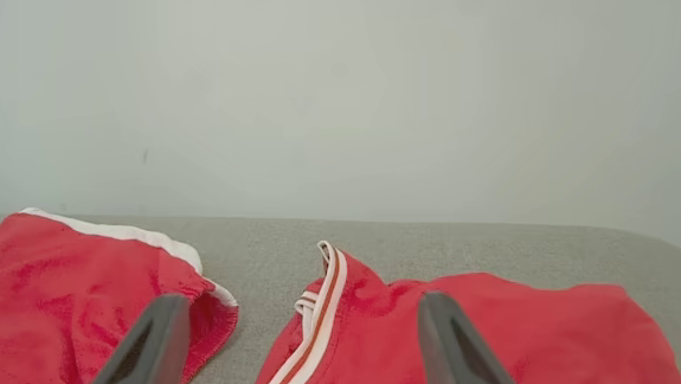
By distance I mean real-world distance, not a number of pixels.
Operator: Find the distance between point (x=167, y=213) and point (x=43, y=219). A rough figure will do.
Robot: About 22 cm.
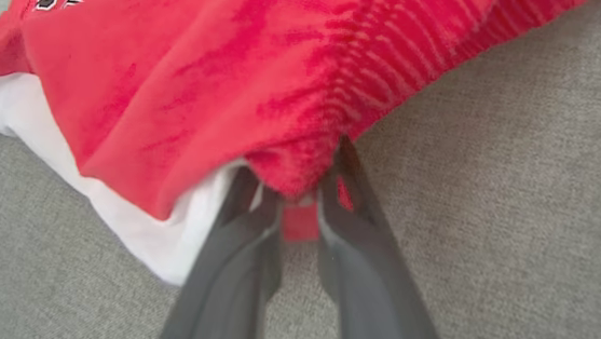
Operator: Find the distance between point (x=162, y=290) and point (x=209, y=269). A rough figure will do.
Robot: About 11 cm.
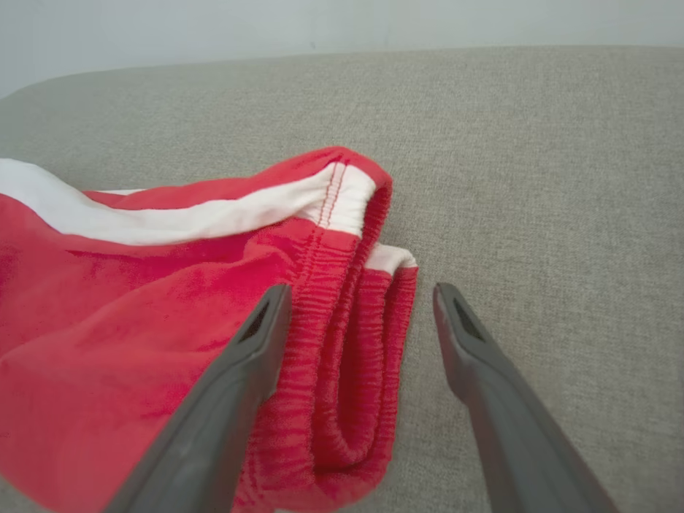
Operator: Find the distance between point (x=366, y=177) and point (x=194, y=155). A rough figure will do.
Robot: About 16 cm.
